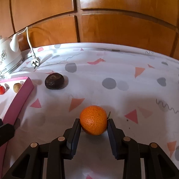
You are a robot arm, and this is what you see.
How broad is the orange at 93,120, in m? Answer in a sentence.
The width of the orange at 93,120 is 0.034 meters.
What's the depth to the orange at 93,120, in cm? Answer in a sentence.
The orange at 93,120 sits 10.3 centimeters from the camera.
